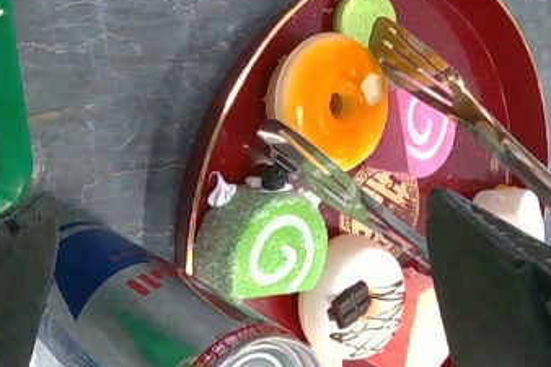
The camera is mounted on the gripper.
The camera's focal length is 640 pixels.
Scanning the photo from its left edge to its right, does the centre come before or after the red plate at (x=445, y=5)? Before.
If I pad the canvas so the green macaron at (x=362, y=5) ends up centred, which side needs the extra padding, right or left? Right.
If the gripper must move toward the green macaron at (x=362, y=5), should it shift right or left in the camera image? Right.
